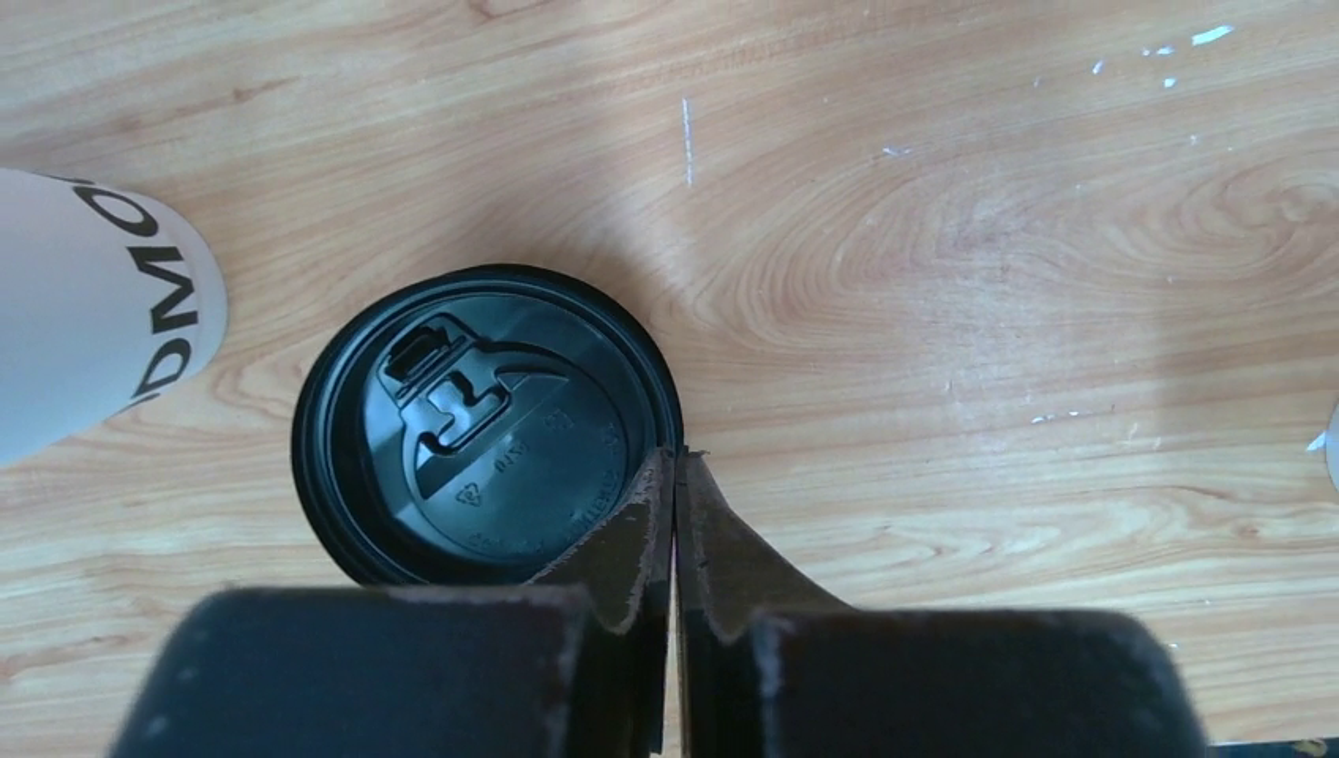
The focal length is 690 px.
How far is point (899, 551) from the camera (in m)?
0.209
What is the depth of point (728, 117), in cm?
18.3
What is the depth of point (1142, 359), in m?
0.188
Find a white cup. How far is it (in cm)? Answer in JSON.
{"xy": [114, 299], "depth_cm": 16.8}
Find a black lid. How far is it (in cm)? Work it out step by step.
Location: (490, 401)
Endpoints: (327, 548), (613, 302)
Apparent span = sqrt((613 - 327)^2 + (548 - 302)^2) = 377 px
True span ≈ 9.3 cm
Distance = focal length * true span / apparent span = 690 * 9.3 / 377 = 17.0 cm
